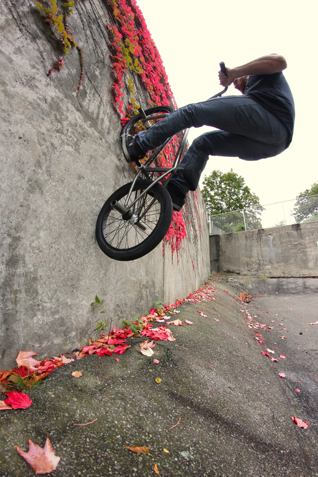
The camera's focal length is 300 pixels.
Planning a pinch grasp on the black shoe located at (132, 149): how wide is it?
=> 0.13m
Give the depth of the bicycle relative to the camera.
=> 1.89m
